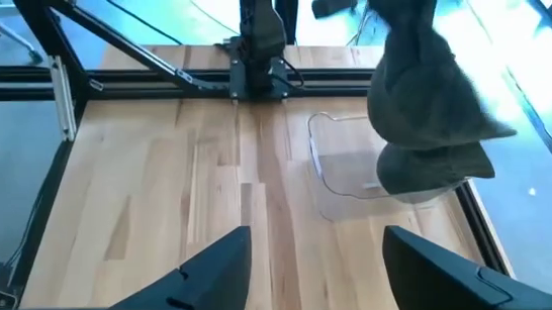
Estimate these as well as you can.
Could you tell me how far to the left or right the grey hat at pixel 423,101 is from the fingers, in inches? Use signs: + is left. -5.4
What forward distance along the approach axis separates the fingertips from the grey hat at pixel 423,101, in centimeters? 28.5
